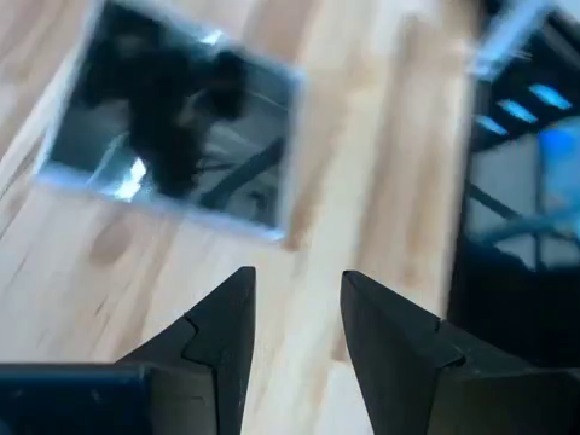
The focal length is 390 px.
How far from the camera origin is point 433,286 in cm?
33.8

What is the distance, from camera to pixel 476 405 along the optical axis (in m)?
0.052

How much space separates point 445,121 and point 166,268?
315mm

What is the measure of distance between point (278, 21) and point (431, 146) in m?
0.183

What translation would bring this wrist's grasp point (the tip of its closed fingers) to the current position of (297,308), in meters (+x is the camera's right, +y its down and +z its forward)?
(0.000, 0.042, 0.156)

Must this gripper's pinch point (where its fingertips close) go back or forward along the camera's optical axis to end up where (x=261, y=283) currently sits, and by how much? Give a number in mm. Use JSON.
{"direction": "forward", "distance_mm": 147}

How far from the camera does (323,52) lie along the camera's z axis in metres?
0.338

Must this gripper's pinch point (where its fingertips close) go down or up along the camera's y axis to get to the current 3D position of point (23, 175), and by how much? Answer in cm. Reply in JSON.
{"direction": "up", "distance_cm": 4.2}

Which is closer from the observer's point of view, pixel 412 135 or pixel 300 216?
pixel 300 216

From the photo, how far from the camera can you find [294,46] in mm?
321

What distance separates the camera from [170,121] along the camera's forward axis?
24.7 centimetres

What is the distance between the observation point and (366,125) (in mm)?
343

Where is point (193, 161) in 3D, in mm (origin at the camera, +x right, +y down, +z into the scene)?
(-62, -36, 249)

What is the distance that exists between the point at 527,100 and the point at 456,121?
0.216 m

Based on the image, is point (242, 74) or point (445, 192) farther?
point (445, 192)

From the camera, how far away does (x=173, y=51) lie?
0.260 metres

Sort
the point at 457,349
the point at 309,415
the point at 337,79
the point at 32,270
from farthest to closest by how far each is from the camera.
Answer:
1. the point at 337,79
2. the point at 309,415
3. the point at 32,270
4. the point at 457,349

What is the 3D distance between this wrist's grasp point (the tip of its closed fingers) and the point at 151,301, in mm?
140

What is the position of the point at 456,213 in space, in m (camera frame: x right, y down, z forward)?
(0.157, -0.004, 0.378)

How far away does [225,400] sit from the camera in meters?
0.064

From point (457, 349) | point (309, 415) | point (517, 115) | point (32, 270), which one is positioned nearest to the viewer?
point (457, 349)

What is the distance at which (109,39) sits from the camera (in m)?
0.240

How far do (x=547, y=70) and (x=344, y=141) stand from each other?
354 millimetres

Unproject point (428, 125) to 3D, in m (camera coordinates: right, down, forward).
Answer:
(0.134, -0.090, 0.387)

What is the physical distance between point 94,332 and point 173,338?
16.4 centimetres

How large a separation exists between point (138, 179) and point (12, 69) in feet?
0.294

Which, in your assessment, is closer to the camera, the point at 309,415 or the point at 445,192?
the point at 309,415
